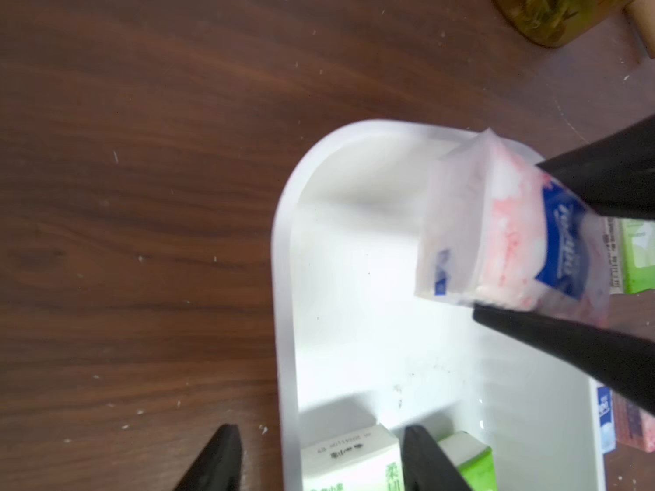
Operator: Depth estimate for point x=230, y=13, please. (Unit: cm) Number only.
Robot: 16.8
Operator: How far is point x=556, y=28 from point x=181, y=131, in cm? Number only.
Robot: 30.0
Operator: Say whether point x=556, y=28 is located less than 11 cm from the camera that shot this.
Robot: Nope.
